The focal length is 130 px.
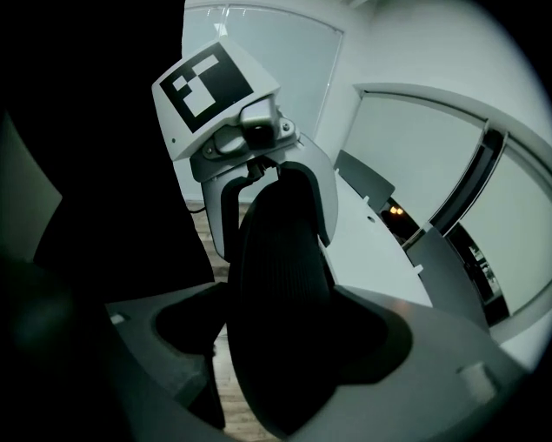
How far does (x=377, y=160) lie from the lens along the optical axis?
3.206 feet

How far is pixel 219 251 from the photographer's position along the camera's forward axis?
0.138 metres

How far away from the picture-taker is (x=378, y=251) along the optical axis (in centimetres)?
61.2

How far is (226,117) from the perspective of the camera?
8.4cm

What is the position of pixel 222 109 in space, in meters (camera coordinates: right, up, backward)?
(-0.043, 0.089, -0.081)

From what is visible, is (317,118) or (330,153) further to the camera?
(330,153)

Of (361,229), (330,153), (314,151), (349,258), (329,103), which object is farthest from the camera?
(330,153)

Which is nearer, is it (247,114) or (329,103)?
(247,114)

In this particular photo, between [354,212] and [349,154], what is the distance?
2.306 ft

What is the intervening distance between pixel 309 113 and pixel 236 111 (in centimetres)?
160.5

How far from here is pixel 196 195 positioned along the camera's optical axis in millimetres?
1624

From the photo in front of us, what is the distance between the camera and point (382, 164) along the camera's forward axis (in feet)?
3.083

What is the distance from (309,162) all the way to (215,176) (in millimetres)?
95

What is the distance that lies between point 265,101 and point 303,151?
0.187 ft

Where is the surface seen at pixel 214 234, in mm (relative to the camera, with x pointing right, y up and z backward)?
(-67, -15, -134)

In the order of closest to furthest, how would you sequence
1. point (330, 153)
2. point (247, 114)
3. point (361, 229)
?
point (247, 114) < point (361, 229) < point (330, 153)

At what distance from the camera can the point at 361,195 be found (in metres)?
1.028

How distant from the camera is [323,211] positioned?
12.8 cm

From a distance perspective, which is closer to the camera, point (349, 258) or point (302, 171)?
point (302, 171)

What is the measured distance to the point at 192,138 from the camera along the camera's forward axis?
90mm

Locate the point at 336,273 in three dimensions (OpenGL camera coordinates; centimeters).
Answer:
(25.2, -21.9, -49.3)

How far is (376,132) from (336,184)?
696 mm

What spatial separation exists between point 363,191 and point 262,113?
120.9 centimetres
